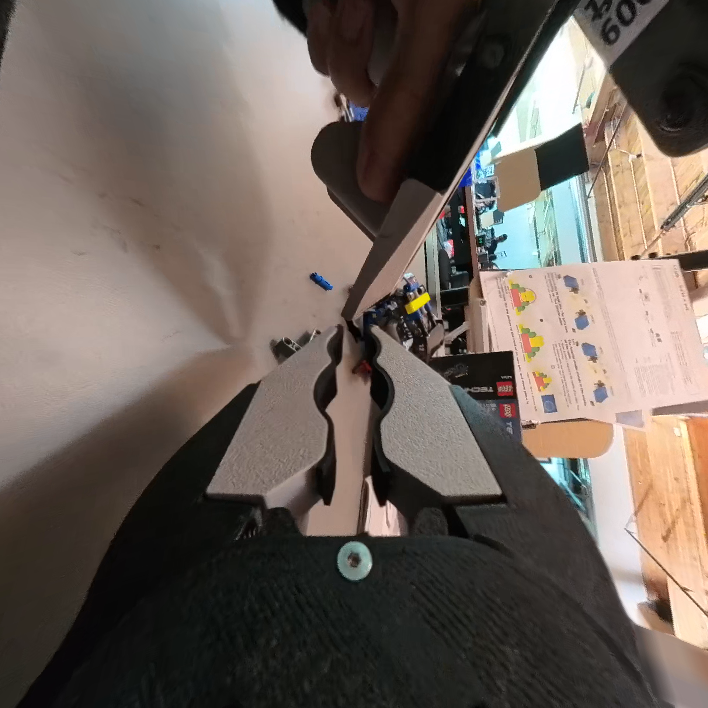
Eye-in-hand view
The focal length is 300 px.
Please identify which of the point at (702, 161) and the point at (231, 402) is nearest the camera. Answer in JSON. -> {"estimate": "point at (231, 402)"}
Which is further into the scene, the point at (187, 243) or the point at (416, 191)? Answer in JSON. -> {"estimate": "point at (187, 243)"}
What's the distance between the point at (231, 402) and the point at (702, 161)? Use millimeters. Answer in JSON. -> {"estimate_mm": 5766}
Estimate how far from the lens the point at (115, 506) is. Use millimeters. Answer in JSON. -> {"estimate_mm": 99}
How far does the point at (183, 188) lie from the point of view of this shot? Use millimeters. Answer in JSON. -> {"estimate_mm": 132}
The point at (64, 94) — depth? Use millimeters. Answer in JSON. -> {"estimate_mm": 96}
